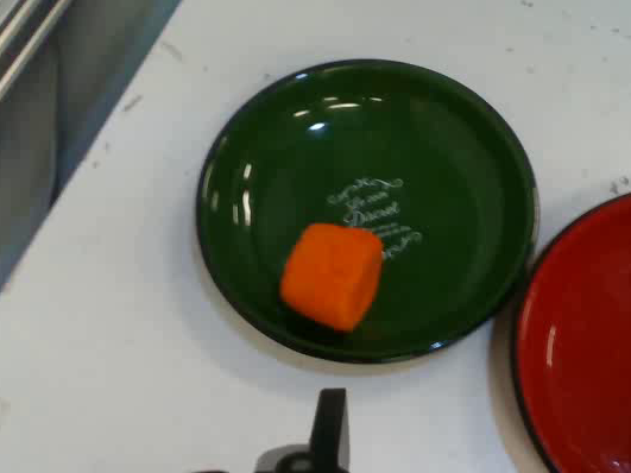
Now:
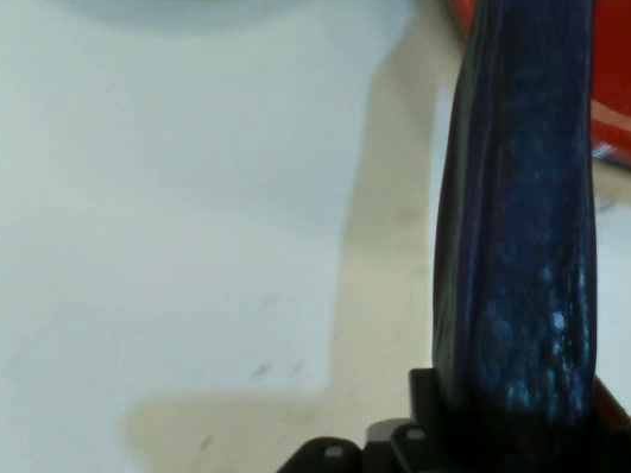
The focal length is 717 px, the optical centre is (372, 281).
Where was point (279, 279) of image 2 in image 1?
out of view
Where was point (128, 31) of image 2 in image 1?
[271, 395]
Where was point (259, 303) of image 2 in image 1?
out of view
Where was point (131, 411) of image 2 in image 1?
out of view
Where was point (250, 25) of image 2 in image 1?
[362, 399]
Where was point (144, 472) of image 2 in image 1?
out of view
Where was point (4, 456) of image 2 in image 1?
out of view
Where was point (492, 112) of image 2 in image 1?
out of view
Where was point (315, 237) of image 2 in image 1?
out of view
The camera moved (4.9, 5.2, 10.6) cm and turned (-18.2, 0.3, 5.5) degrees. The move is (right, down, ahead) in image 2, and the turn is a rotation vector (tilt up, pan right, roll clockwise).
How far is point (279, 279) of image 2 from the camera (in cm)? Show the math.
Same point in image 1: out of view, so can't triangulate
Depth ≈ 33.2 cm
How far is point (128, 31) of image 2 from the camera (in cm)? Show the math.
Same point in image 1: (271, 395)
Lens distortion: small
With the camera's turn undone = (271, 395) rotated by (18.2, -0.3, -5.5) degrees = (268, 175)
Disparity in y = 175 − 31 = 144 px
Pixels from centre = 175 − 281 = -106 px
Depth = (focal length × move down − pixels from centre × move ahead) ÷ disparity = (717 × 5.2 − (-106) × 10.6) ÷ 144 = (3728.4 − (-1123.6)) ÷ 144 = 4852 ÷ 144 = 33.7 cm
